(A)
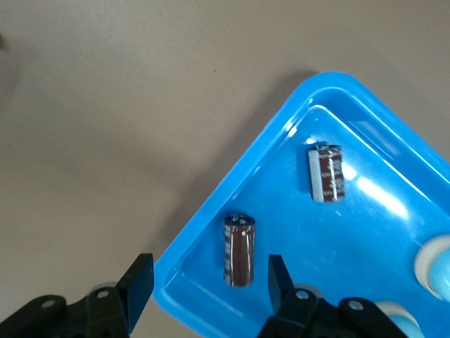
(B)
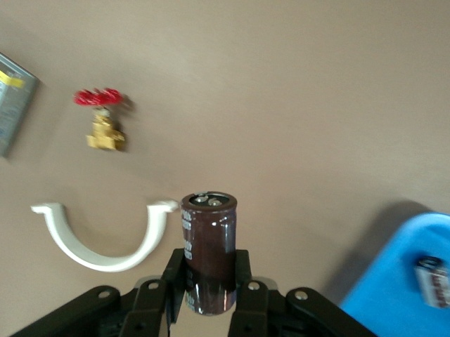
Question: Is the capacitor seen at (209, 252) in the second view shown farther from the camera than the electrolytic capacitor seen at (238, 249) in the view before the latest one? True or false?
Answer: False

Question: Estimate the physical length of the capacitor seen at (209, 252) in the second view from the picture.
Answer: 67 mm

